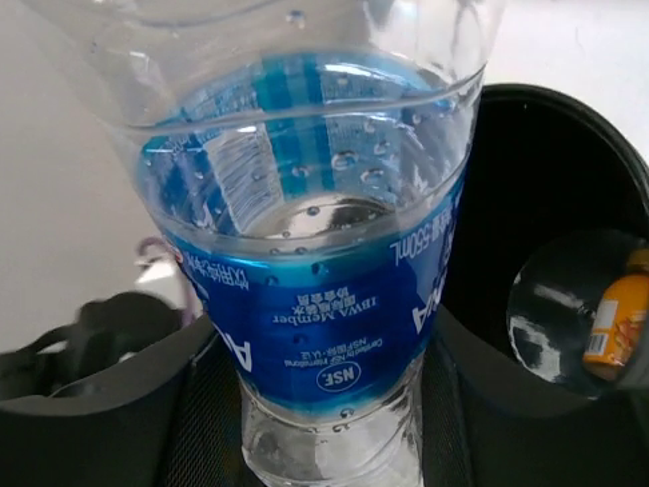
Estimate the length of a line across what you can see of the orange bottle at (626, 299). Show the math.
Actual size ~ 12.3 cm
Opposite edges: (599, 376), (644, 249)
Size in the image = sqrt((644 - 599)**2 + (376 - 249)**2) = 135 px
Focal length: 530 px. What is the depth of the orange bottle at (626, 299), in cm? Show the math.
Distance = focal length * actual size / size in the image = 530 * 12.3 / 135 = 48.3 cm
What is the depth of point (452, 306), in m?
0.494
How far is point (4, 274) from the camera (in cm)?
67.7
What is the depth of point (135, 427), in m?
0.068
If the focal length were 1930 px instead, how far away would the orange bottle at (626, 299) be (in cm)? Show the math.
Distance = focal length * actual size / size in the image = 1930 * 12.3 / 135 = 175.8 cm
